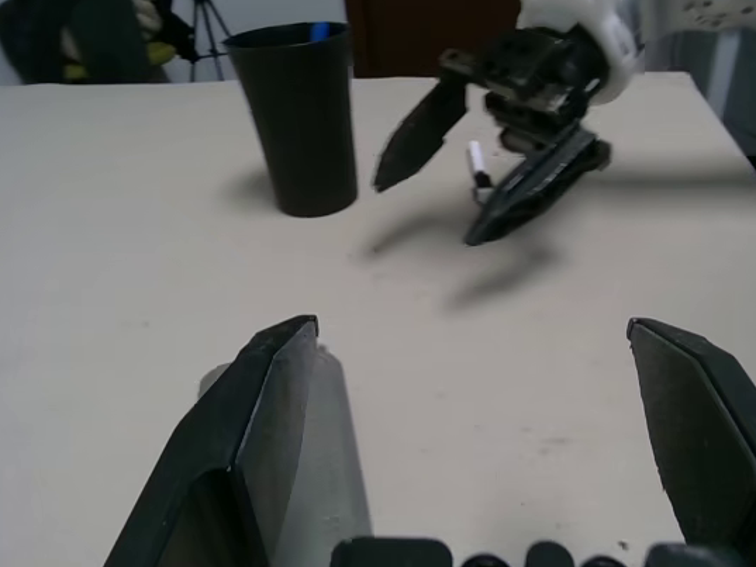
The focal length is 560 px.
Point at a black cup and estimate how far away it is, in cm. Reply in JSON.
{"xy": [296, 78], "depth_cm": 33.1}
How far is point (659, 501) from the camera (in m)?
0.188
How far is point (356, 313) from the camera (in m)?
0.294
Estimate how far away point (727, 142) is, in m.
0.445
